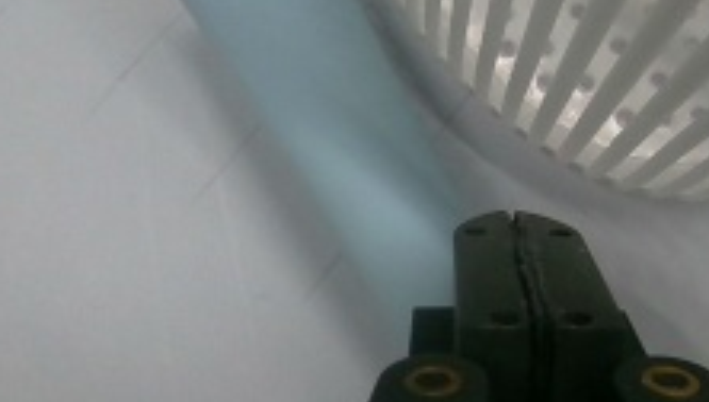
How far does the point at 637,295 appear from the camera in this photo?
0.137 metres

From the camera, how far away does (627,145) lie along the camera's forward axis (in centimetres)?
11.1

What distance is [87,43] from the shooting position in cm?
16.1

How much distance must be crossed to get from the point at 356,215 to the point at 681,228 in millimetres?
74

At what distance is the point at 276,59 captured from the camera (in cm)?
12.7

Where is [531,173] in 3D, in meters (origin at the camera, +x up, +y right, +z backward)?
(0.006, 0.038, -0.145)

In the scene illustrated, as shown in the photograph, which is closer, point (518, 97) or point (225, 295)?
point (518, 97)

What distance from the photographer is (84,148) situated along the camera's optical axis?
15.5cm

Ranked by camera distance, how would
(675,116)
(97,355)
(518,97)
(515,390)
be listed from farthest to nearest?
(97,355), (518,97), (675,116), (515,390)

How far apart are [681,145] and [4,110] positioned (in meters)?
0.135

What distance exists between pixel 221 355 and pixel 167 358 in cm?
1.1

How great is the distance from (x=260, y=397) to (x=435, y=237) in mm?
55

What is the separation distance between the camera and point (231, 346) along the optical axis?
0.142 metres

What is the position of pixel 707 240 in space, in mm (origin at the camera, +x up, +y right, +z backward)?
(-8, 75, -138)

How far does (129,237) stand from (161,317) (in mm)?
18

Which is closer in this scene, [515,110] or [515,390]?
[515,390]

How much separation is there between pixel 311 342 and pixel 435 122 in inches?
2.09

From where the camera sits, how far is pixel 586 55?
0.094 meters

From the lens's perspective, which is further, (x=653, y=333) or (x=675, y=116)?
(x=653, y=333)

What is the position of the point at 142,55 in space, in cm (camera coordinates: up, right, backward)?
(3.1, -4.4, -15.9)

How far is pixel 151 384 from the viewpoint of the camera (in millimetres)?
142

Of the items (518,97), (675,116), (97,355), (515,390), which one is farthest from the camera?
(97,355)

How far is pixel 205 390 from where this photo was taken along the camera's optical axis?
141mm
